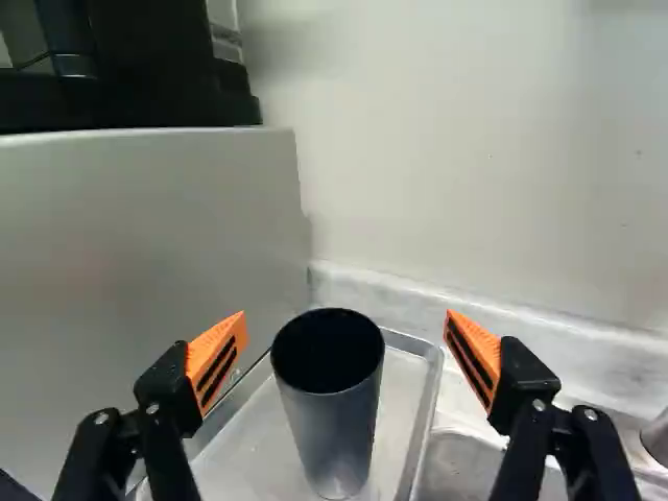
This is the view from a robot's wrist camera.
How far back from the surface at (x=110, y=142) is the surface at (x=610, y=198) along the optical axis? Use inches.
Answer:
4.2 inches
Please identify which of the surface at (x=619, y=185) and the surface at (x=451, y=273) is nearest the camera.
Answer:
the surface at (x=619, y=185)
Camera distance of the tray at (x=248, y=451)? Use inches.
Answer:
10.9 inches
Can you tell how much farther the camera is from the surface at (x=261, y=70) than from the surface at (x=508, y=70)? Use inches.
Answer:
4.8 inches
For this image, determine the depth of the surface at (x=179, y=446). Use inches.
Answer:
3.5 inches
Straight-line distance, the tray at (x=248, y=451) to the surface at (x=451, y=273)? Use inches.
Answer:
13.9 inches
